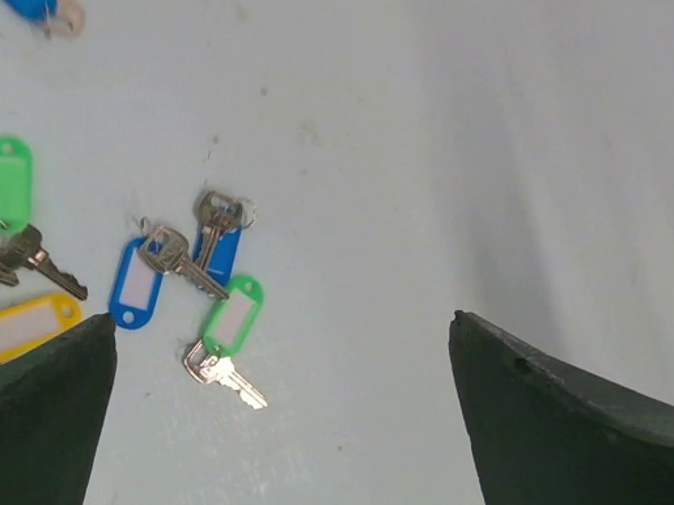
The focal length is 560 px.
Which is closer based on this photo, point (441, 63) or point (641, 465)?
point (641, 465)

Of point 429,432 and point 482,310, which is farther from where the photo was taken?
point 482,310

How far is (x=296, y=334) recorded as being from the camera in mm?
325

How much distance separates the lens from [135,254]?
0.283m

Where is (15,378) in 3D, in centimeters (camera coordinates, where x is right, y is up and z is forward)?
(-5.6, -2.2, 9.3)

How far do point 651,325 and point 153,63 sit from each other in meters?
0.455

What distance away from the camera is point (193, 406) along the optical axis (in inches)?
11.27

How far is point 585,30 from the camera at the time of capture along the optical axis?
1.750 ft

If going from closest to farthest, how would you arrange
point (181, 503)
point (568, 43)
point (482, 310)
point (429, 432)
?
point (181, 503) < point (429, 432) < point (482, 310) < point (568, 43)

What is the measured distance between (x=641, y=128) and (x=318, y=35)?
1.147ft

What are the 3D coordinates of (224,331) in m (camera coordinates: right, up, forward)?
(-0.061, -0.043, 0.300)

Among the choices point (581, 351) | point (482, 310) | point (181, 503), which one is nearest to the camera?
point (181, 503)

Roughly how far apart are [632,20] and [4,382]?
0.649 m

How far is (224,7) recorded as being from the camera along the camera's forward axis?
337 millimetres

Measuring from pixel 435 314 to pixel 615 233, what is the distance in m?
0.219

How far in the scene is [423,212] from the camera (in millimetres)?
392

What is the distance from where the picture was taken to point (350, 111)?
0.374 m

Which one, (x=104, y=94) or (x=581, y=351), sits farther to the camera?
(x=581, y=351)

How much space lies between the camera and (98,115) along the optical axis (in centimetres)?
28.5

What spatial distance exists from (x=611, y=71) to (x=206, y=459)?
495 millimetres

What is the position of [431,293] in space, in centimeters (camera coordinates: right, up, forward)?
(6.2, -2.8, 38.3)

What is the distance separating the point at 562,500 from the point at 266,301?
9.41 inches

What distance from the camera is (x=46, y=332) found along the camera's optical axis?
0.826 feet
